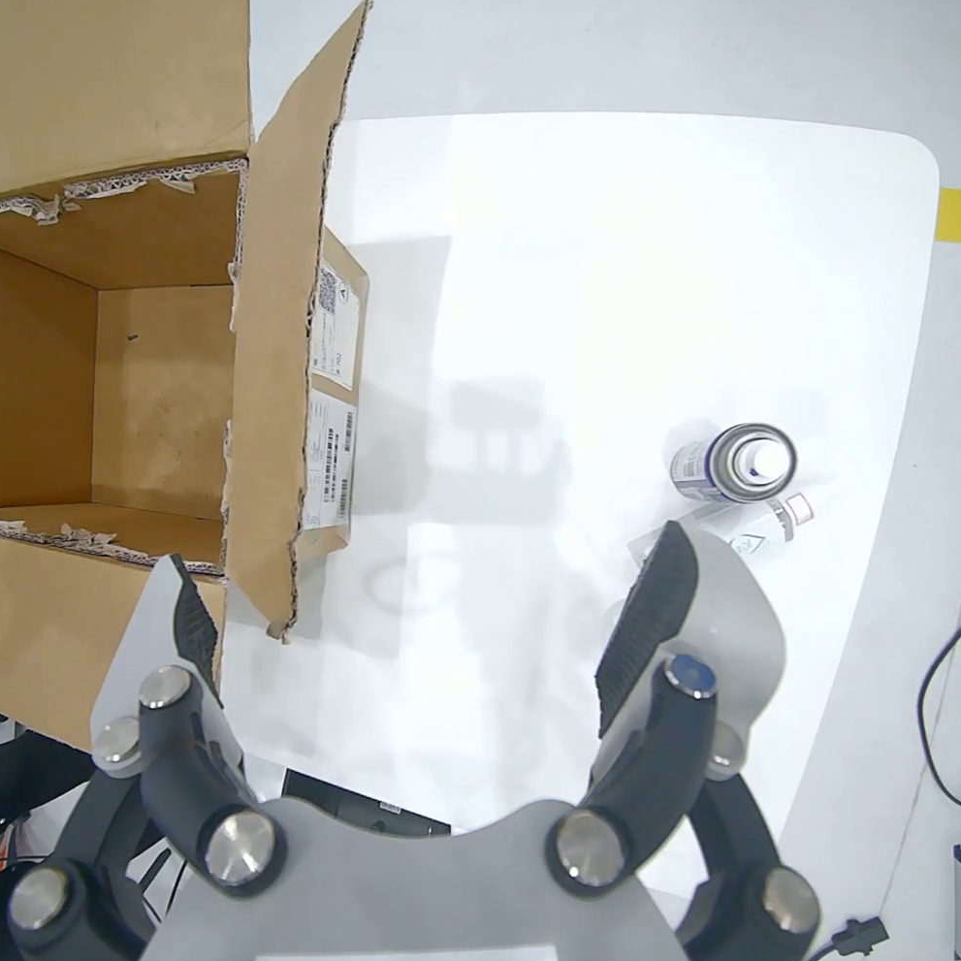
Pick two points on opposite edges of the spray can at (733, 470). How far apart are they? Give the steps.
Physical span ~ 4.3 cm
Endpoints: (733, 426), (733, 503)
Span in the image = 503 - 426 = 77 px
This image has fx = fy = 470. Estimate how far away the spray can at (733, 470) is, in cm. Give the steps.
Depth = focal length * physical span / span in the image = 470 * 4.3 / 77 = 26.2 cm
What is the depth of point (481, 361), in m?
0.377
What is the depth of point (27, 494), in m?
0.432
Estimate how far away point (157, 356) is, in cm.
45.8
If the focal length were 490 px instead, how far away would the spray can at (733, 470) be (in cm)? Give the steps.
Depth = focal length * physical span / span in the image = 490 * 4.3 / 77 = 27.4 cm
